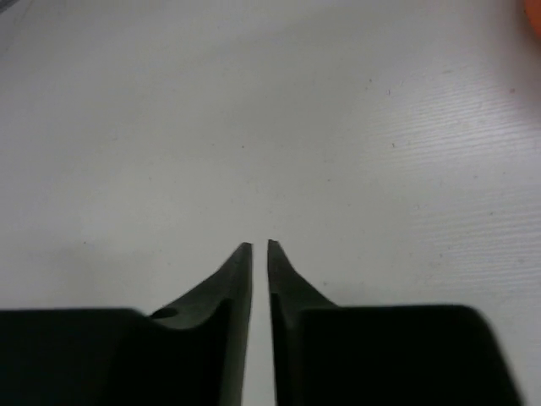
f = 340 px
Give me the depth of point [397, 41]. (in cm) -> 26.9
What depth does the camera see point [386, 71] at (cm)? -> 27.3
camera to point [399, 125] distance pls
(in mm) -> 268
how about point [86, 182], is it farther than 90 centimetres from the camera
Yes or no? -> No
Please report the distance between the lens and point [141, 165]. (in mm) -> 396
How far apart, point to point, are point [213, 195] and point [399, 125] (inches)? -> 7.5
